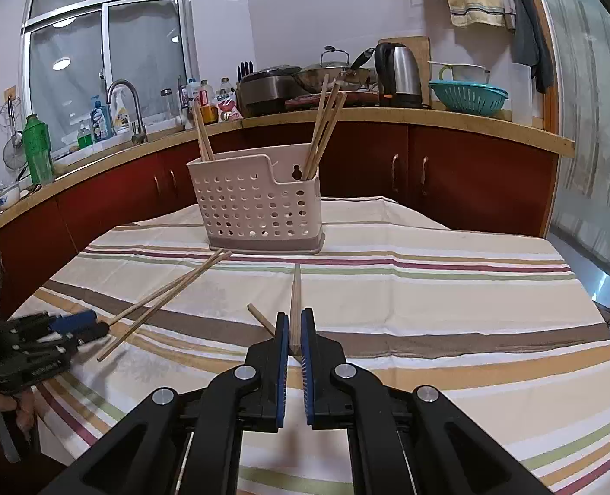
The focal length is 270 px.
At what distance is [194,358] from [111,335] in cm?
13.2

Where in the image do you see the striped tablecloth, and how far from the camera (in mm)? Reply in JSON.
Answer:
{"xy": [443, 305], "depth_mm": 251}

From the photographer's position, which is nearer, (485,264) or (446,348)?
(446,348)

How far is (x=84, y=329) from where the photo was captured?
0.18m

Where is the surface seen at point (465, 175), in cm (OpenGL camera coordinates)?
(37.6, 16.8, -51.9)

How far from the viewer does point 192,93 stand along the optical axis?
1.18 metres

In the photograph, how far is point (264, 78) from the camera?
3.208 ft

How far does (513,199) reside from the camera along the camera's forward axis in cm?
45.3

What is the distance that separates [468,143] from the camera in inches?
18.76

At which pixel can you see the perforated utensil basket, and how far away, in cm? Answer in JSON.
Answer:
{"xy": [261, 206], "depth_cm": 34.9}

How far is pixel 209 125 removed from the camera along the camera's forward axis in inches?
36.11

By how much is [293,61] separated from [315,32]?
0.816 feet

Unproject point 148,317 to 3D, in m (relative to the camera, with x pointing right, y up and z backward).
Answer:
(-0.192, -0.086, -0.278)

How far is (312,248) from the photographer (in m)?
0.37

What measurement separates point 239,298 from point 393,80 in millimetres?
751

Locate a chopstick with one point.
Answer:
(294, 305)

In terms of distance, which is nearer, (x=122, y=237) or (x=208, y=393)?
(x=208, y=393)

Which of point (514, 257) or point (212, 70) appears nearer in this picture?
point (514, 257)

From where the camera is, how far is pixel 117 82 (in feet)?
2.60

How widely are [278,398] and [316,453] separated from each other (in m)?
0.13
